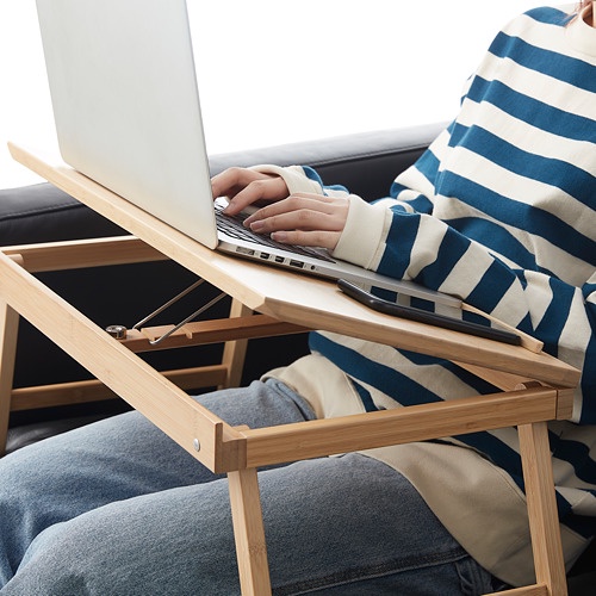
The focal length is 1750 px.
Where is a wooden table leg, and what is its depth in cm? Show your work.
Position in the image: (235, 348)
Edges: (231, 386), (238, 300)
Apparent size = √((238 − 231)² + (386 − 300)²) = 86 px
True size ≈ 10.5 cm
Distance from the camera = focal length × true size / apparent size = 1750 × 10.5 / 86 = 213.7 cm
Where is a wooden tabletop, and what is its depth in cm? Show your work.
Position in the image: (296, 286)
Edges: (10, 148), (567, 386)
Apparent size = √((567 − 10)² + (386 − 148)²) = 606 px
True size ≈ 51.2 cm
Distance from the camera = focal length × true size / apparent size = 1750 × 51.2 / 606 = 147.9 cm
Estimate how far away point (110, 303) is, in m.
2.14
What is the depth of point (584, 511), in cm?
171.8
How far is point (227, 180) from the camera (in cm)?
175.4
